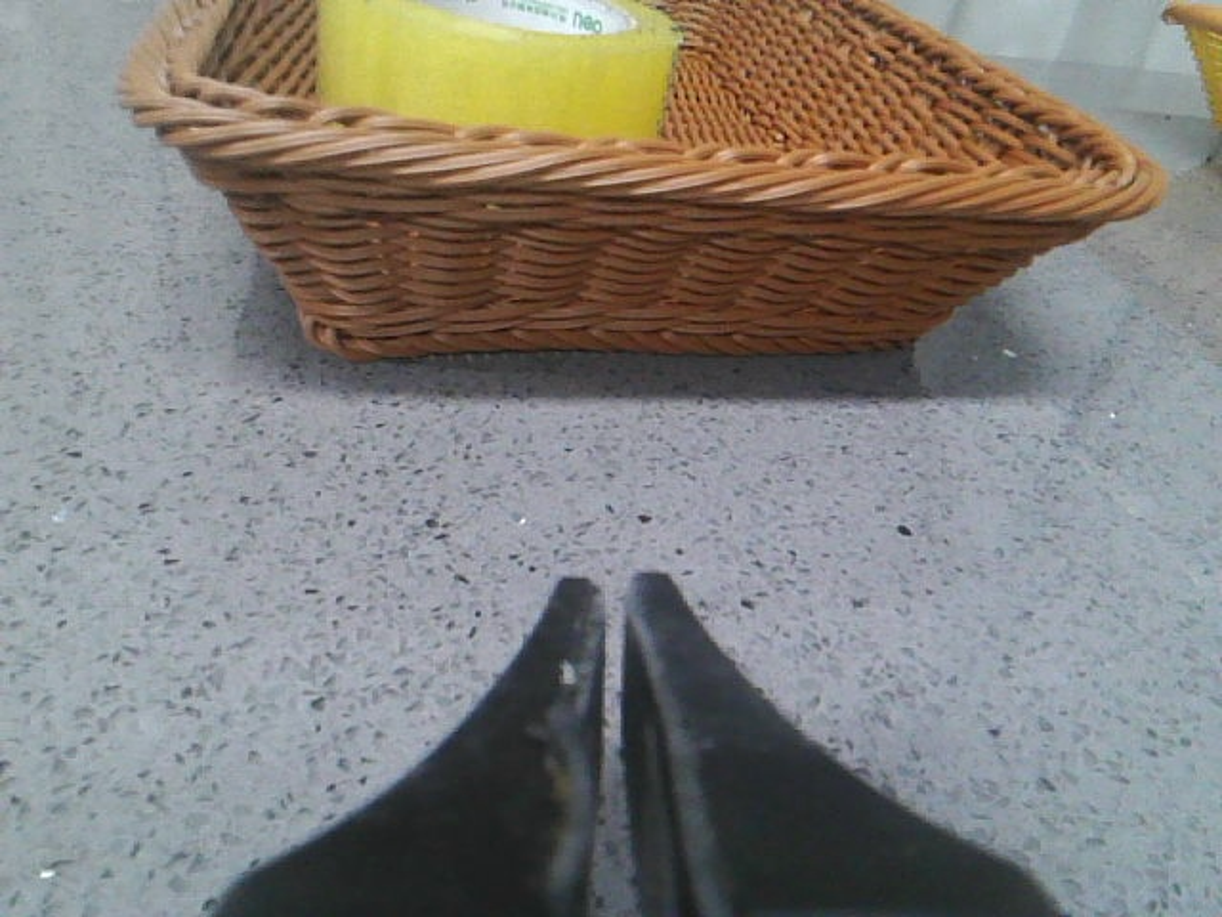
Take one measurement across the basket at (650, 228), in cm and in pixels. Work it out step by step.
Physical size ≈ 22.5 cm
Edge pixels: (203, 179), (1163, 179)
Size in the image = 1163 - 203 = 960 px
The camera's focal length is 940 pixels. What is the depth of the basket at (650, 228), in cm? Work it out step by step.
Distance = focal length · physical size / size in the image = 940 · 22.5 / 960 = 22.0 cm
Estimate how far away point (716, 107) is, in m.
0.421
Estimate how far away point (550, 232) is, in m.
0.202
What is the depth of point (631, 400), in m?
0.242
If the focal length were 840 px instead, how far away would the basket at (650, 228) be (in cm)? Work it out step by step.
Distance = focal length · physical size / size in the image = 840 · 22.5 / 960 = 19.7 cm
